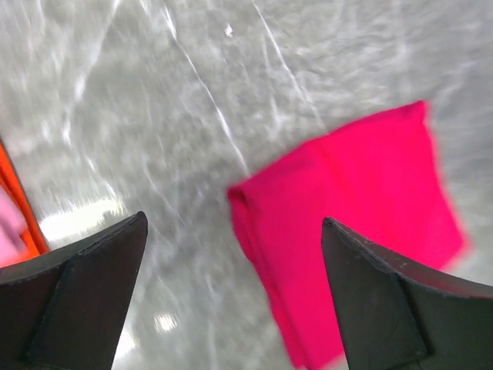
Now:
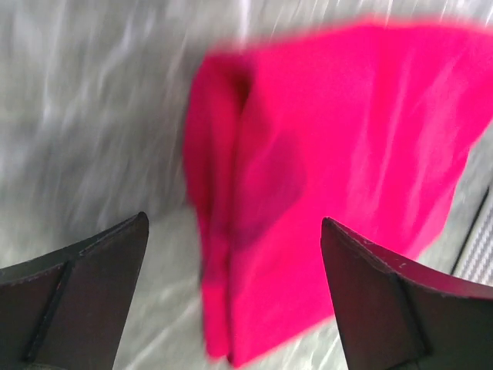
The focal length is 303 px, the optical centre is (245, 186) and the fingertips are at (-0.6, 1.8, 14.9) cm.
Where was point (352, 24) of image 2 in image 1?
[301, 144]
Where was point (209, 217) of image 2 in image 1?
[259, 264]
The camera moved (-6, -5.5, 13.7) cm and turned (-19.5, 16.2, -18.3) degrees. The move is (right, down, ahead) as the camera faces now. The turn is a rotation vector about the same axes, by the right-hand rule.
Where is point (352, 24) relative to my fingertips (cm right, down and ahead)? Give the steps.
Same point in image 1: (301, 144)
Lens distortion: small
With the camera's turn undone = (301, 144) rotated by (19.5, -16.2, 18.3) degrees = (245, 41)
Disparity in x = 245 - 352 = -107 px
Pixels from centre = 245 - 245 = 0 px
Depth = (focal length * move right - pixels from centre * move ahead) / disparity = (303 * (-6) - 0 * 13.7) / (-107) = (-1818 - 0) / (-107) = -1818 / (-107) = 17.0 cm
Right of the camera ≈ 6.1 cm
Down from the camera ≈ -9.3 cm
Offset = (right, down, depth) - fingertips = (6.1, -9.3, 17.0) - (-0.6, 1.8, 14.9) = (6.7, -11.1, 2.1) cm
If I closed now, would that point be between the fingertips? no
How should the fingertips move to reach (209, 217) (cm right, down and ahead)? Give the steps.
Same point in image 1: (259, 264)
Lens distortion: small
With the camera's turn undone = (259, 264) rotated by (19.5, -16.2, 18.3) degrees = (164, 148)
Disparity in y = 148 - 217 = -69 px
Pixels from centre = 148 - 186 = -38 px
Depth = (focal length * move down - pixels from centre * move ahead) / disparity = (303 * (-5.5) - (-38) * 13.7) / (-69) = (-1666.5 - (-520.6)) / (-69) = -1145.9 / (-69) = 16.6 cm
Right of the camera = (x - centre x) * depth / focal length = (209 - 245) * 16.6 / 303 = -2.0 cm
Down from the camera = (y - centre y) * depth / focal length = (217 - 186) * 16.6 / 303 = 1.7 cm
Offset = (right, down, depth) - fingertips = (-2.0, 1.7, 16.6) - (-0.6, 1.8, 14.9) = (-1.4, -0.1, 1.7) cm
If I closed now, would that point be between the fingertips? maybe
